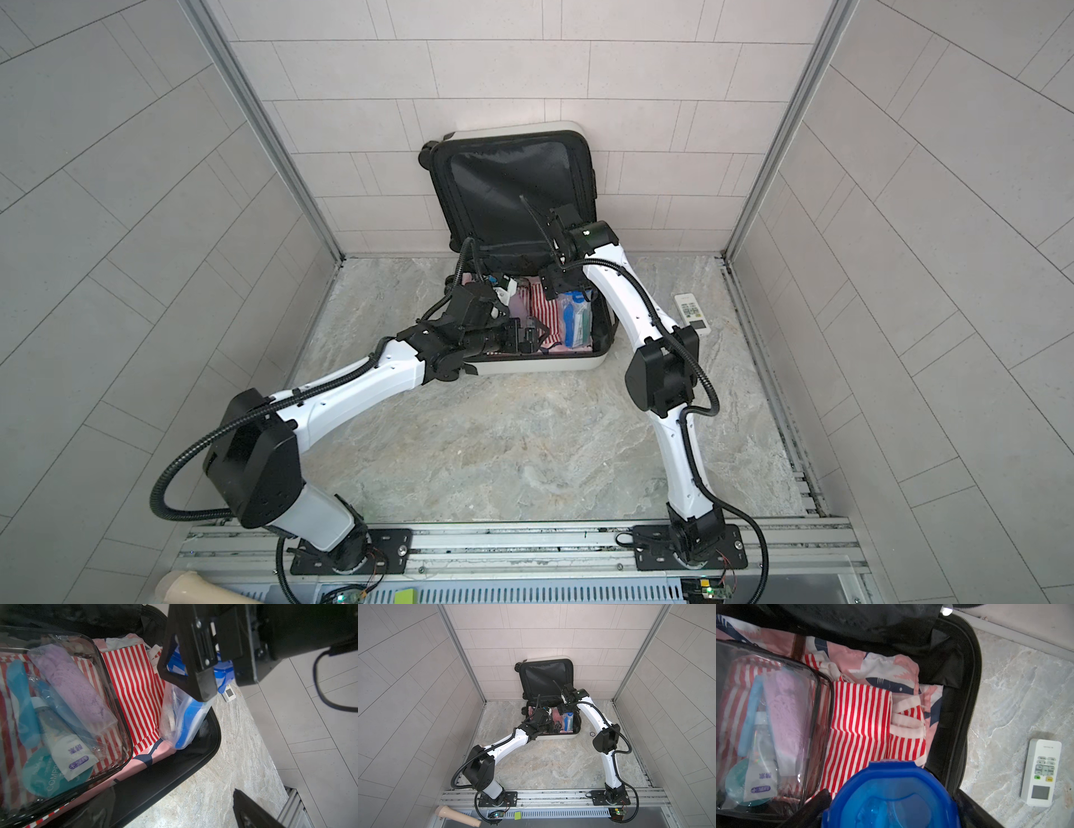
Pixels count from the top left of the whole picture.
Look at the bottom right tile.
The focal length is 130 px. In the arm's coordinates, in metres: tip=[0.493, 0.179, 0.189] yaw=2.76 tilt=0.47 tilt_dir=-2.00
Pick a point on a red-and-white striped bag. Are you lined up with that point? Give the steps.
Red-and-white striped bag: pixel (859, 723)
Where the gripper would land: (885, 749)
Gap right in the image: about -0.035 m
Gap up in the image: about 0.050 m
Image right, in the arm's axes = (cos(yaw), sin(yaw)) = (cos(2.76), sin(2.76)) = (-0.928, 0.372)
Image up, in the arm's axes = (-sin(yaw), cos(yaw)) = (-0.372, -0.928)
Move = gap right * image right + gap up * image up = -0.035 * (-0.928, 0.372) + 0.050 * (-0.372, -0.928) = (0.014, -0.059) m
Goal = tip + move = (0.493, 0.179) + (0.014, -0.059) = (0.507, 0.120) m
Distance to move = sqrt(0.014^2 + (-0.059)^2) = 0.061 m
Lined up (within 0.02 m)? 0.061 >= 0.02, so no
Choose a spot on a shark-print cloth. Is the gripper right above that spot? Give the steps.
Shark-print cloth: pixel (886, 665)
Where the gripper would land: (885, 749)
Gap right in the image: about 0.002 m
Gap up in the image: about 0.129 m
Image right, in the arm's axes = (cos(yaw), sin(yaw)) = (cos(2.76), sin(2.76)) = (-0.928, 0.372)
Image up, in the arm's axes = (-sin(yaw), cos(yaw)) = (-0.372, -0.928)
Move = gap right * image right + gap up * image up = 0.002 * (-0.928, 0.372) + 0.129 * (-0.372, -0.928) = (-0.050, -0.119) m
Goal = tip + move = (0.493, 0.179) + (-0.050, -0.119) = (0.443, 0.060) m
Distance to move = sqrt((-0.050)^2 + (-0.119)^2) = 0.129 m
Lined up (within 0.02 m)? 0.129 >= 0.02, so no
